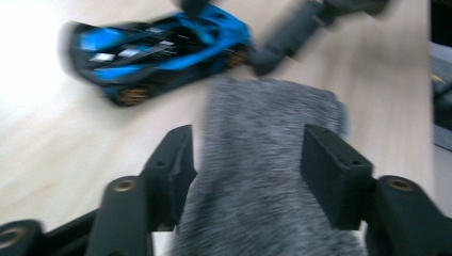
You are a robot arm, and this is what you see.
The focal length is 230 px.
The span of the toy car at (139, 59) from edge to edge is 6 centimeters.
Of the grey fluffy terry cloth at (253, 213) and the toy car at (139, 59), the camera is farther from the toy car.
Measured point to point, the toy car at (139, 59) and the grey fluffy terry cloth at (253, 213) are 13 centimeters apart.
